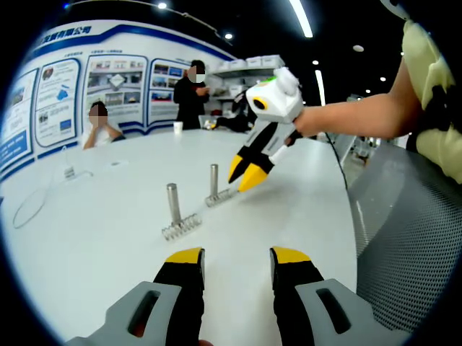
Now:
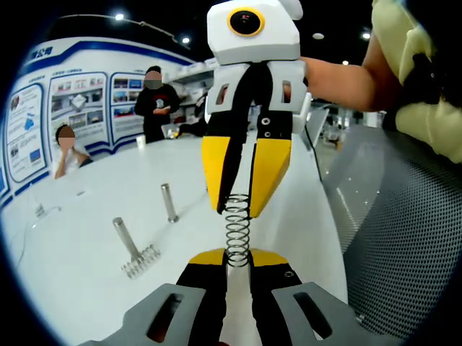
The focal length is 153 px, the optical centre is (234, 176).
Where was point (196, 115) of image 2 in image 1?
[233, 111]
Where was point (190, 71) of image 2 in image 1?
[230, 67]
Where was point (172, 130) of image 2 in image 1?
[209, 121]
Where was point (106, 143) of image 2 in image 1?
[140, 124]
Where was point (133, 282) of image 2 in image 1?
[171, 245]
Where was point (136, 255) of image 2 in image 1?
[177, 221]
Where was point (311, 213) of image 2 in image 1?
[334, 213]
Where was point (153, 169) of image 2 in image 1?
[192, 153]
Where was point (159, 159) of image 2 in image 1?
[197, 146]
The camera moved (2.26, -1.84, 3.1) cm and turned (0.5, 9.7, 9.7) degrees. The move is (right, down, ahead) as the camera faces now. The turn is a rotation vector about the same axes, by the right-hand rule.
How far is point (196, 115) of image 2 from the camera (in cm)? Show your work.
Match in image 1: (233, 111)
Lens distortion: too large to triangulate
Depth by eye: about 220.1 cm
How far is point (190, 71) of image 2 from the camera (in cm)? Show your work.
Match in image 1: (230, 67)
Lens distortion: too large to triangulate
Depth by eye: about 215.0 cm
